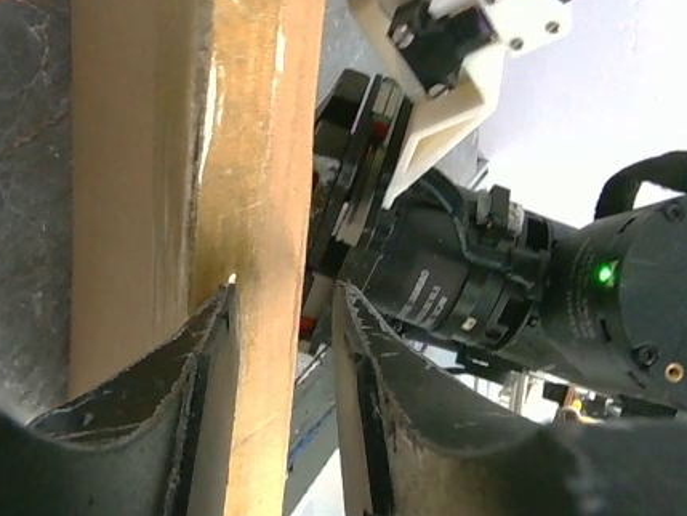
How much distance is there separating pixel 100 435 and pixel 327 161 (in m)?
0.164

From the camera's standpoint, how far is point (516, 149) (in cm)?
83.2

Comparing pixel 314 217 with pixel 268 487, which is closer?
pixel 268 487

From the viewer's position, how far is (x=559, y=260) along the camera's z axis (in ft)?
0.701

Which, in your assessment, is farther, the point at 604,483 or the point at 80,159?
the point at 80,159

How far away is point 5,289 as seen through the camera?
23.0 centimetres

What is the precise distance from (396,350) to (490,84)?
9.7 cm

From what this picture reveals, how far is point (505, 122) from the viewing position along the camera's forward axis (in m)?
0.816

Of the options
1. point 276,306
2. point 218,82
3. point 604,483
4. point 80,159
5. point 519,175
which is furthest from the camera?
point 519,175

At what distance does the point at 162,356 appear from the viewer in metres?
0.096

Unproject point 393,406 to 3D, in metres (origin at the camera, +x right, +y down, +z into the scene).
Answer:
(0.006, 0.018, 0.079)

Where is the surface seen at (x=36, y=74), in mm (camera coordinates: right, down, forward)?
(-114, -68, 219)

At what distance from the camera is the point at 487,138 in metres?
0.838

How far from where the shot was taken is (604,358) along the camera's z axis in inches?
7.06

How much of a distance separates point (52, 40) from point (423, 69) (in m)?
0.143

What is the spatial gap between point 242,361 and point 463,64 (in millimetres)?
97

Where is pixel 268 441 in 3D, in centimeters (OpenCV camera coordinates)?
(-2.1, 5.1, 17.8)

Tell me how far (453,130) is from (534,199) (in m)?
0.717

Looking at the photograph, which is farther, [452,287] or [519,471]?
[452,287]

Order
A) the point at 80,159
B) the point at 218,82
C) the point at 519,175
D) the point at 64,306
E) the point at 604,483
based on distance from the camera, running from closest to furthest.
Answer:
the point at 604,483 < the point at 218,82 < the point at 80,159 < the point at 64,306 < the point at 519,175

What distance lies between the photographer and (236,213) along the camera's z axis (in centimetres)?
14.6

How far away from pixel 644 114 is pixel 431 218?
24.85 inches

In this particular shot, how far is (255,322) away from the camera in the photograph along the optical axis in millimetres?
163
